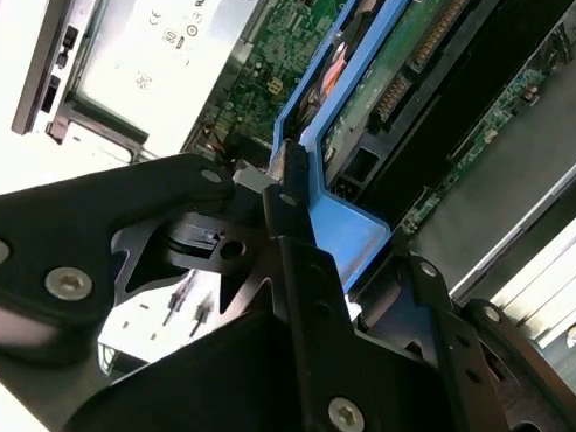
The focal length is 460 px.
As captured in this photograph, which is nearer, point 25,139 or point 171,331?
point 25,139

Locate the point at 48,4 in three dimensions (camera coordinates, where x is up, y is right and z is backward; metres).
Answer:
(0.120, -0.136, -0.266)

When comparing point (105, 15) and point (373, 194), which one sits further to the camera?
point (105, 15)

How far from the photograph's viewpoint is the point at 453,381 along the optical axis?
0.081 metres

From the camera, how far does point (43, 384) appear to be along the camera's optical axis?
65mm

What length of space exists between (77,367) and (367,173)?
0.303ft

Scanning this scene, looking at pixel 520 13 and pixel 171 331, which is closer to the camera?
pixel 520 13

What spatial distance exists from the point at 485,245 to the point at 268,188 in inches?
11.16

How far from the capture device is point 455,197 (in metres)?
0.469

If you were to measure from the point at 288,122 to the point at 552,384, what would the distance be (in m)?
0.161

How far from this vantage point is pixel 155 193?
95mm

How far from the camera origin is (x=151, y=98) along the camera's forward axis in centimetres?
30.6

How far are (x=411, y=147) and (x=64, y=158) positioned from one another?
0.264m

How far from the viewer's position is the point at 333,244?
129 millimetres

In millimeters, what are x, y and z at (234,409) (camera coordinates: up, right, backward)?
(-27, -8, -65)

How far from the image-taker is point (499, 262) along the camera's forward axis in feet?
1.111

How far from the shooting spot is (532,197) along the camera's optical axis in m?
0.331

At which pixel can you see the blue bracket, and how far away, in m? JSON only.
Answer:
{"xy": [348, 229], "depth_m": 0.127}
